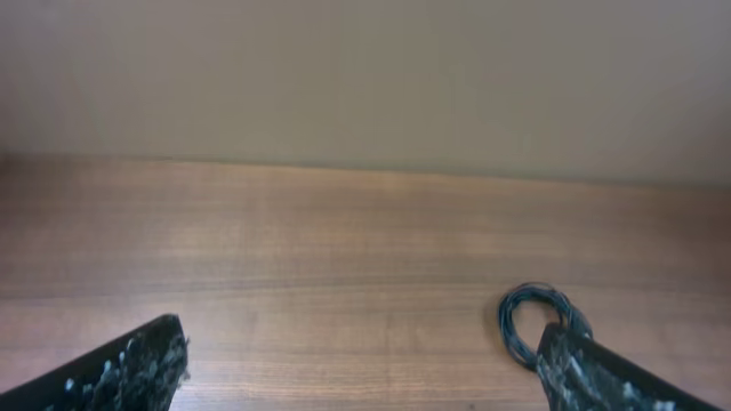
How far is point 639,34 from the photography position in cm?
52.0

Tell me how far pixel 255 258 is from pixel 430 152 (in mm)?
348

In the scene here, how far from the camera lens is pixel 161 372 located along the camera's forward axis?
0.278 ft

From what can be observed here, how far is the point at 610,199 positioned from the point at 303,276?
57.2cm

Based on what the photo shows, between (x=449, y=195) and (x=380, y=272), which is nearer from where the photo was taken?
(x=380, y=272)

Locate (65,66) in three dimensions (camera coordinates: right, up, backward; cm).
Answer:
(-43.3, 20.2, -52.8)

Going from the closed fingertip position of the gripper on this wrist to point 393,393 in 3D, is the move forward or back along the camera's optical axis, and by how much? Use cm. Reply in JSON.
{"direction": "forward", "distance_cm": 31.6}

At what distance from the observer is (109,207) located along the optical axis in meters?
0.560

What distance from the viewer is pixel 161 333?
85 millimetres

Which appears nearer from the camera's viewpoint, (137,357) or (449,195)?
(137,357)

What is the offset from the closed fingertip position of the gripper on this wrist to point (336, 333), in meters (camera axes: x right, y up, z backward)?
(-0.035, -0.122, -0.358)

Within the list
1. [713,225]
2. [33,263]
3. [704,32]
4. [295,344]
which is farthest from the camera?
[713,225]

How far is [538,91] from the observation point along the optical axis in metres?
0.580

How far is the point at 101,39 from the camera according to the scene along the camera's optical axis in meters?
0.503

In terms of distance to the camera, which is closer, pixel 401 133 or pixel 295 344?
pixel 295 344

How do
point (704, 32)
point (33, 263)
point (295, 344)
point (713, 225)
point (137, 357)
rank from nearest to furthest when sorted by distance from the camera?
point (137, 357)
point (295, 344)
point (33, 263)
point (704, 32)
point (713, 225)

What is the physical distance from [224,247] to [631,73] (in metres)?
0.664

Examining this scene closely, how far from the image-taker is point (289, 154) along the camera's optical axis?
2.145 ft

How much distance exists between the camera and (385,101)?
0.585 metres

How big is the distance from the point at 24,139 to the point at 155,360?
2.485 feet

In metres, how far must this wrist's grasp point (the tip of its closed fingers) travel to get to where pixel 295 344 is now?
0.377

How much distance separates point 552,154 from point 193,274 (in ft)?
2.049

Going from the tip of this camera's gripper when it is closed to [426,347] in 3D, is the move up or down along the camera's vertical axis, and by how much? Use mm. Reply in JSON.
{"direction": "down", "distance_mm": 139}

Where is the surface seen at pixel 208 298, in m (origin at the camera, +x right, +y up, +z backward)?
(-0.201, -0.117, -0.471)

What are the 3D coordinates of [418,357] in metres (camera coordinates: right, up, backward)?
(0.063, -0.181, -0.442)

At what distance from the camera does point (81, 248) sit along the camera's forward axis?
50.6 cm

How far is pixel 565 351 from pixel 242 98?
0.580 meters
